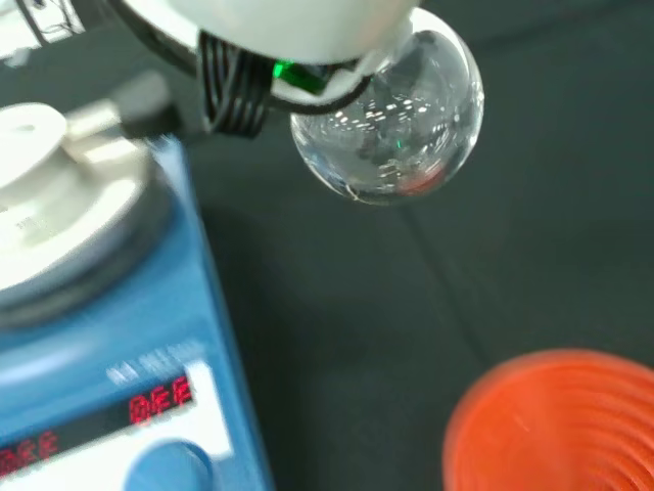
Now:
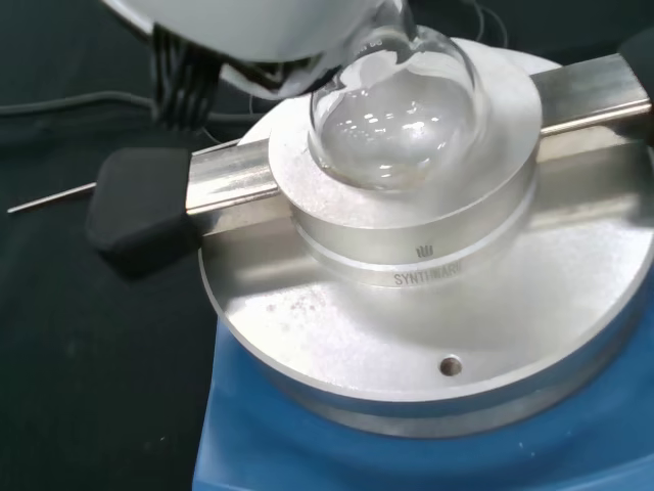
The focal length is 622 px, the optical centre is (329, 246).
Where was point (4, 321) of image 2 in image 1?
out of view
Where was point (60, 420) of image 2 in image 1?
out of view
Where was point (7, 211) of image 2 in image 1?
out of view
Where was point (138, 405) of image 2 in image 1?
out of view
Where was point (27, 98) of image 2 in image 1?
out of view
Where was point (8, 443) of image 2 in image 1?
out of view
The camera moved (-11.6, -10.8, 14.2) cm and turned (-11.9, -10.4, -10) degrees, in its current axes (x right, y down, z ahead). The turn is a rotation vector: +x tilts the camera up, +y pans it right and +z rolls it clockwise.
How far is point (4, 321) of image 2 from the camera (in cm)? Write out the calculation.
Same point in image 1: out of view, so can't triangulate
Depth ≈ 31.9 cm
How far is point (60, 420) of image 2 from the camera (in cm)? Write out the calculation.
Same point in image 1: out of view, so can't triangulate
Depth ≈ 27.8 cm
